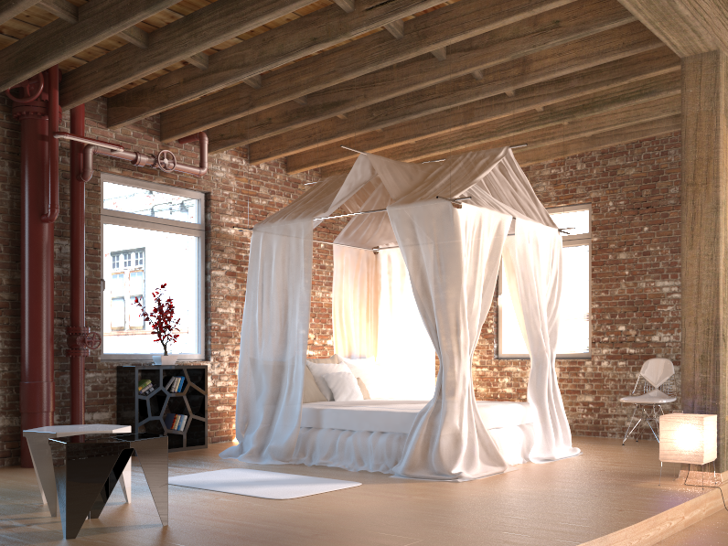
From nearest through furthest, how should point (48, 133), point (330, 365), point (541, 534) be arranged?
point (541, 534) → point (48, 133) → point (330, 365)

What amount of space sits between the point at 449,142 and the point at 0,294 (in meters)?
4.74

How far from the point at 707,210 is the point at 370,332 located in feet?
13.3

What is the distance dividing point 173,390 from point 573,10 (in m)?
4.96

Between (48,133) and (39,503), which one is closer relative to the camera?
(39,503)

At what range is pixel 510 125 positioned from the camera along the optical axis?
28.0 feet

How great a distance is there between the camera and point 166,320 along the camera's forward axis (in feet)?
26.4

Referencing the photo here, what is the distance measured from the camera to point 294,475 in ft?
20.2

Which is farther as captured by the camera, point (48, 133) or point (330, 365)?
point (330, 365)

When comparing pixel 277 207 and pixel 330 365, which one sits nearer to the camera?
pixel 330 365

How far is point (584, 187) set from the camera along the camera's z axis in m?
9.24

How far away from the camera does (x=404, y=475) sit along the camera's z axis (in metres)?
5.94

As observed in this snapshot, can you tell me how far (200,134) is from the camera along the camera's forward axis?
8.39 metres

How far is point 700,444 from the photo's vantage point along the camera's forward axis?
528cm

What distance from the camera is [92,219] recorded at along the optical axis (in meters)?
7.80

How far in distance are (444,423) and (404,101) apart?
11.3ft

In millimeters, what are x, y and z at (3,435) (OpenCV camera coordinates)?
(-3046, 1387, 6960)

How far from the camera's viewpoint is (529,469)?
20.8 ft

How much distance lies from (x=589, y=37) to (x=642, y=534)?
13.8 ft

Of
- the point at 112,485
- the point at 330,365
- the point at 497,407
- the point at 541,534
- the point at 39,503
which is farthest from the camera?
the point at 330,365

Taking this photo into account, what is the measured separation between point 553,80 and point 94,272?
4.62m

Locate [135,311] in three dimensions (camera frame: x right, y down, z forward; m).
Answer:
(-2.25, 0.39, 8.16)

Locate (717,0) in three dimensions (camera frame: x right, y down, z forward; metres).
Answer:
(2.50, -1.93, 5.78)
